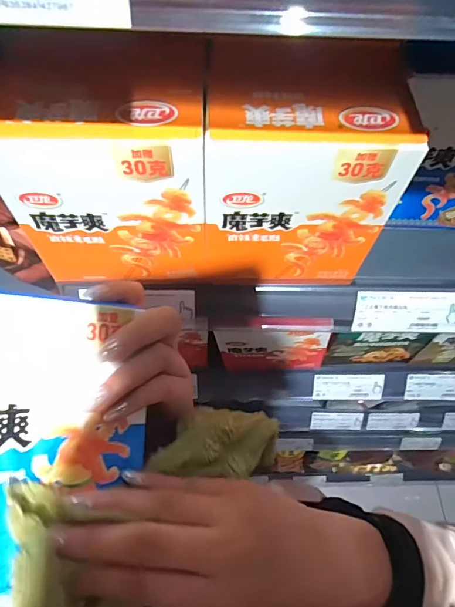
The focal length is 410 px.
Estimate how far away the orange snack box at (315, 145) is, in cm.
29.6
